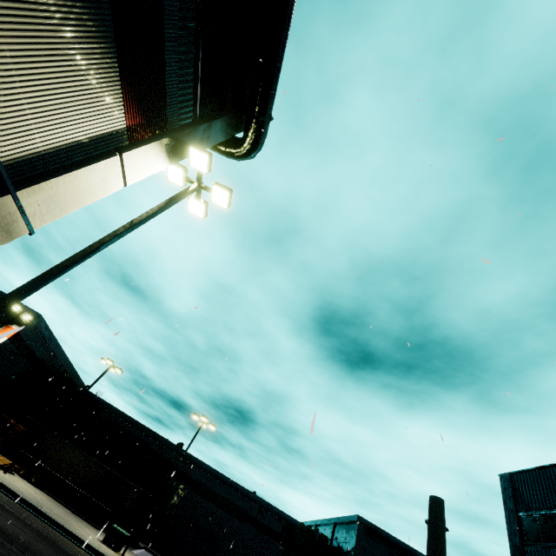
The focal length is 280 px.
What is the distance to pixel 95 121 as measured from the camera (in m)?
6.13

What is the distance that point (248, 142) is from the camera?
37.9ft

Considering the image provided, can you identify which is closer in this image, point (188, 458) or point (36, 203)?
point (36, 203)

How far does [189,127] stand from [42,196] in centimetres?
488

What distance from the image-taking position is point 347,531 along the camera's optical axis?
46.2m

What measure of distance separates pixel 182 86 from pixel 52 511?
26.9 meters

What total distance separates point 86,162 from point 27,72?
1782 mm

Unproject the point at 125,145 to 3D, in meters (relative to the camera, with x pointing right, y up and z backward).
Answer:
(-3.90, 3.39, -7.11)

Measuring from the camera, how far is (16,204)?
5.25 meters

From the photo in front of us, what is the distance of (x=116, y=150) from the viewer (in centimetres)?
688

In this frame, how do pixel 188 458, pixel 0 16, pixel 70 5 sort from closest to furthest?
pixel 0 16
pixel 70 5
pixel 188 458

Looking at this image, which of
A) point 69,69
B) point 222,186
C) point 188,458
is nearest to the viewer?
point 69,69

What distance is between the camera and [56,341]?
113ft

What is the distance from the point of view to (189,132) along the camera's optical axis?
886cm

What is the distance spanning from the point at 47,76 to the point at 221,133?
20.6 feet

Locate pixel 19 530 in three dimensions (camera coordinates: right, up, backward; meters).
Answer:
(-11.39, -11.12, -12.25)

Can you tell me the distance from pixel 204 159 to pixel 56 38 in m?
4.19

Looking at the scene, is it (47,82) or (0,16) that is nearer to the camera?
(0,16)

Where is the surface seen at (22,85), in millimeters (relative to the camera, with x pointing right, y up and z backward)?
(-4314, 3245, -4688)

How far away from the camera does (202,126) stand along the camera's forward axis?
9.33m

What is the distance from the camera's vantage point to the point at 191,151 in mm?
8711

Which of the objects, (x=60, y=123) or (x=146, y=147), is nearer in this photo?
(x=60, y=123)

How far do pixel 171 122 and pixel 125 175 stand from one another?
229 centimetres
